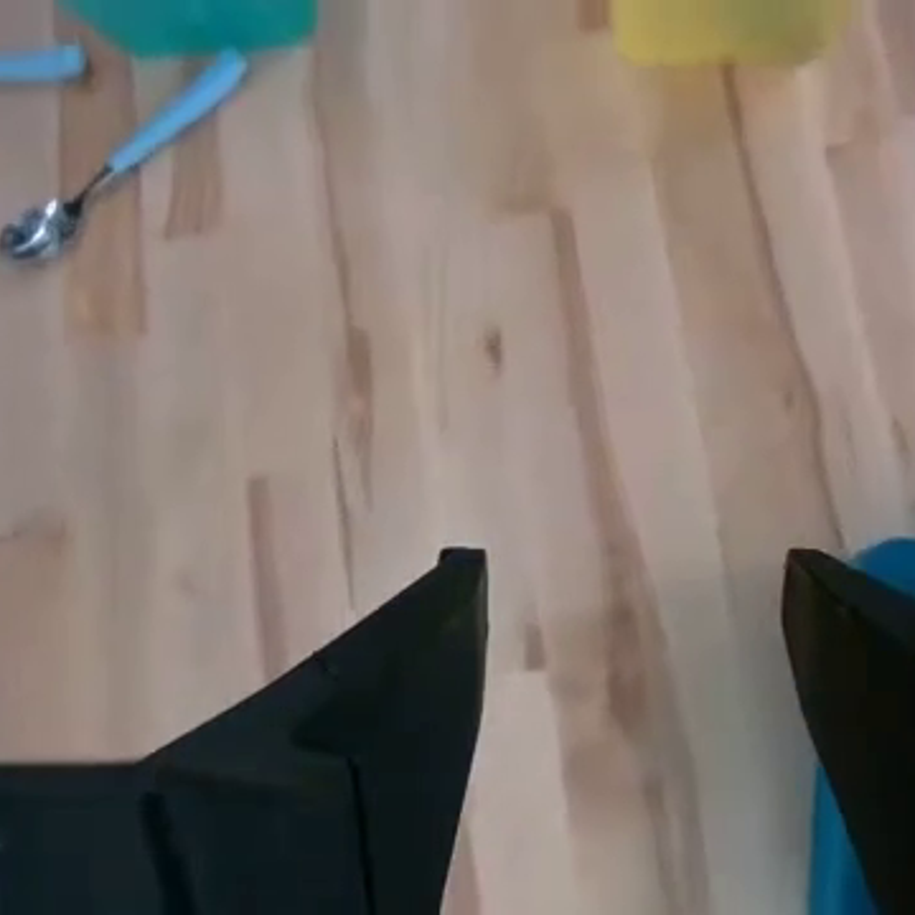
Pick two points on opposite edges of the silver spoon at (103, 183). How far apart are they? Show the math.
True span ≈ 15.2 cm
Opposite edges: (11, 258), (245, 70)
Apparent span = sqrt((245 - 11)^2 + (258 - 70)^2) = 300 px
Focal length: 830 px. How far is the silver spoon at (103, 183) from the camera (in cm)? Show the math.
Distance = focal length * true span / apparent span = 830 * 15.2 / 300 = 42.1 cm
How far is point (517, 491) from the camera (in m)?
0.393
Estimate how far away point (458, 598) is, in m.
0.088
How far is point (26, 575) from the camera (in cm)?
39.3
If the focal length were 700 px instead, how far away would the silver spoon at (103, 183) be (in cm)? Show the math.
Distance = focal length * true span / apparent span = 700 * 15.2 / 300 = 35.5 cm
